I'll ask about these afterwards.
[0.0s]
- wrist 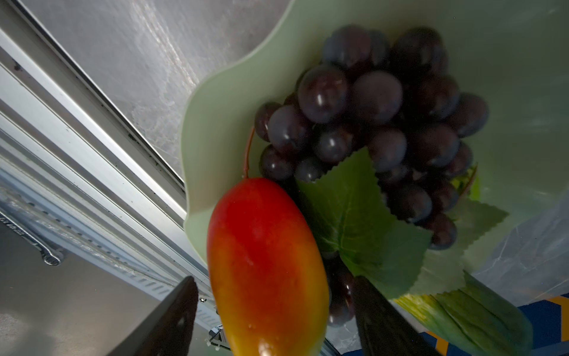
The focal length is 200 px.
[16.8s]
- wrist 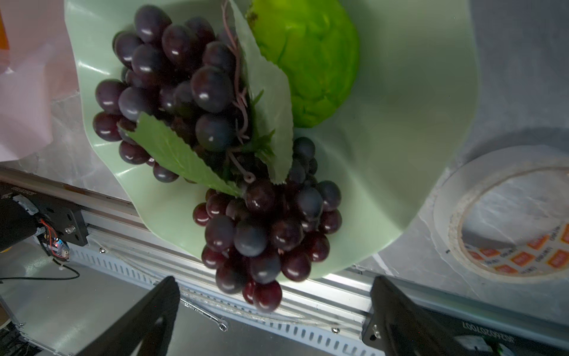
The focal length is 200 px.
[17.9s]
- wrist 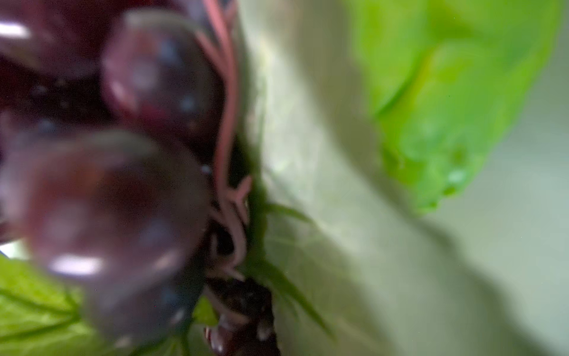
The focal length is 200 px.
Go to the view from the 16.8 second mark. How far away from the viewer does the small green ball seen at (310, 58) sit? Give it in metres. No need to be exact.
0.09 m
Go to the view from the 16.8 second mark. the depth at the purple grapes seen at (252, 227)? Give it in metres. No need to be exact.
0.10 m
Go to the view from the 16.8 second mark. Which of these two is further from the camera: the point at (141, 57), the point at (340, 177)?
The point at (340, 177)
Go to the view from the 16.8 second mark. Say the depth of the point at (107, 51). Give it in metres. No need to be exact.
0.13 m
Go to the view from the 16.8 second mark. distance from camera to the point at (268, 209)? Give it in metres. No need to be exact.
0.10 m
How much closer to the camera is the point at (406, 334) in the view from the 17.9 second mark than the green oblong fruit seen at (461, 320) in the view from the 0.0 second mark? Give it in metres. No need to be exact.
0.08 m
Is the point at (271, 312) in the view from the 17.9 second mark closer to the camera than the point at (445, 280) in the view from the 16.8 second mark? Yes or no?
Yes
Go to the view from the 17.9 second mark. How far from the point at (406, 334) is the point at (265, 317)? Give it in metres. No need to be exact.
0.04 m
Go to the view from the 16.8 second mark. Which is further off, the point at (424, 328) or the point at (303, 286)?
The point at (303, 286)
